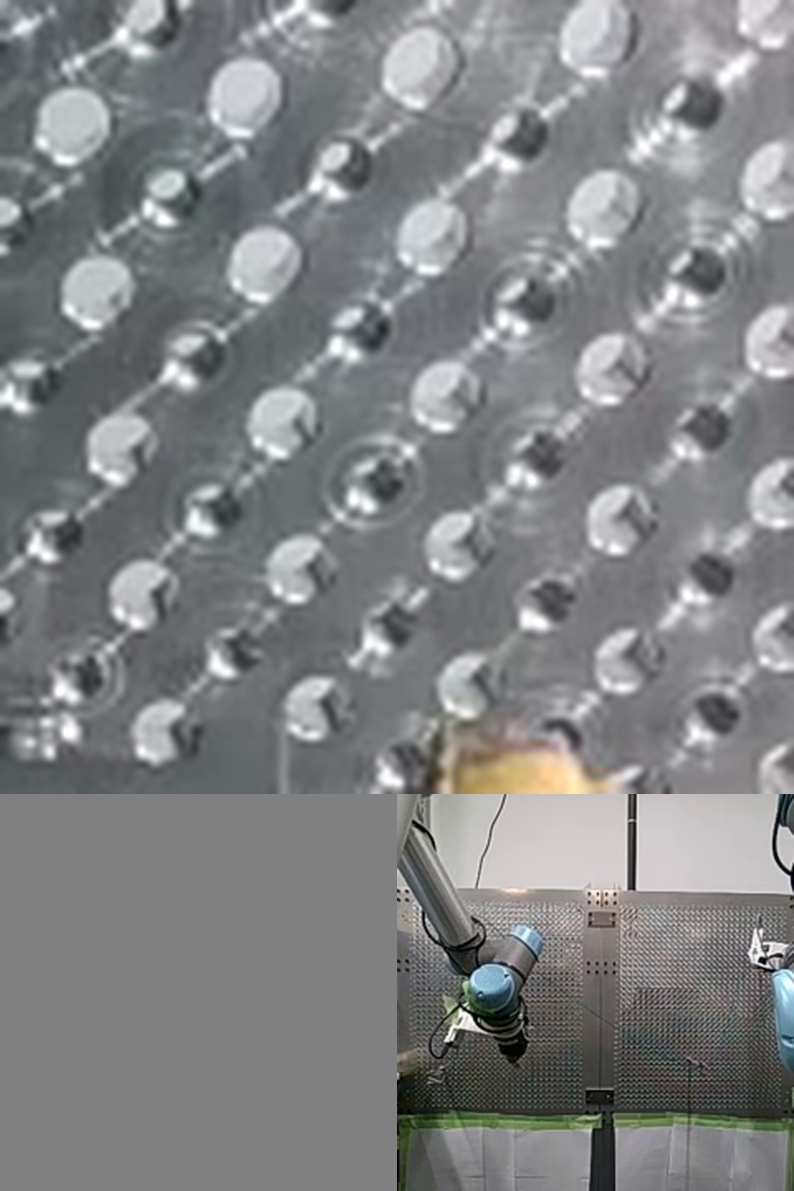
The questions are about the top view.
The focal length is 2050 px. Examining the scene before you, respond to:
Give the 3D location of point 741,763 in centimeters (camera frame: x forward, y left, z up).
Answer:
(28.7, -4.5, -4.9)

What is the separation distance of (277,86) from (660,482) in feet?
0.235

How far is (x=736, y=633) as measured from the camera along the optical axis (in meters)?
0.280

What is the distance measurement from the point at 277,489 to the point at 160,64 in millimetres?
55

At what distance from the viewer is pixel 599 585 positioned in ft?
0.893

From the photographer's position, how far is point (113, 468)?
0.253 m

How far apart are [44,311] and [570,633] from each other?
8.2cm

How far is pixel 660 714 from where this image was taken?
11.08 inches

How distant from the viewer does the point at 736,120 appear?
0.254 meters

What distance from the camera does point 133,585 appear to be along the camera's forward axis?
0.261 meters

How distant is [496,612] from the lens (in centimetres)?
27.1

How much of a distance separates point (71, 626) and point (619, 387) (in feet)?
0.243

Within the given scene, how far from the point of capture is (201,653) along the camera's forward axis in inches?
10.42

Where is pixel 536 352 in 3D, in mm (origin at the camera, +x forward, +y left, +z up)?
(260, -17, 5)

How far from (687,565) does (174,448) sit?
0.226 feet

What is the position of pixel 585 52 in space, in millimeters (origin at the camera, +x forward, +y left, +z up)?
(250, -21, 40)

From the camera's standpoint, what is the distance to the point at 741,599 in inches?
10.94
